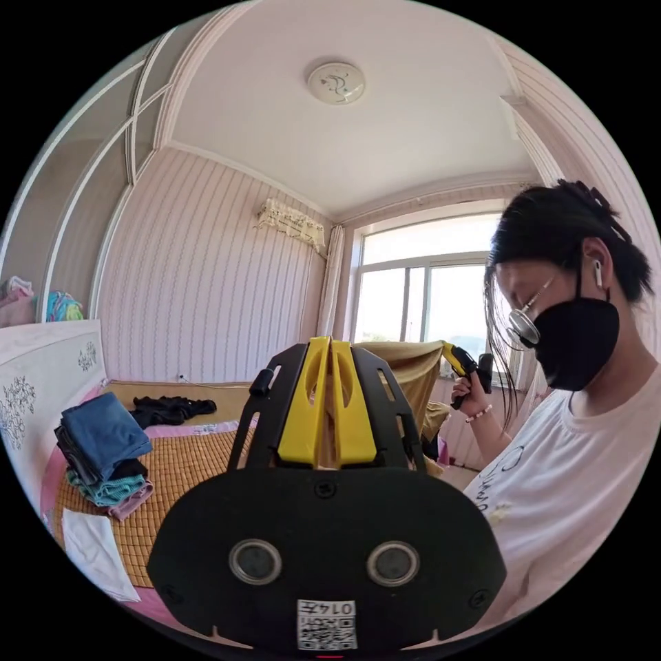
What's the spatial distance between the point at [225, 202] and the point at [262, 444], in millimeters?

Approximately 2698 mm.

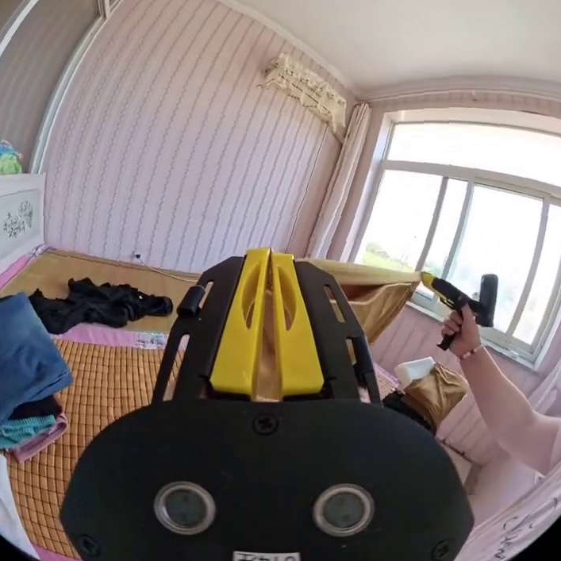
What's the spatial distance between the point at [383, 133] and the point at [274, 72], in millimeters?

Approximately 1527 mm.

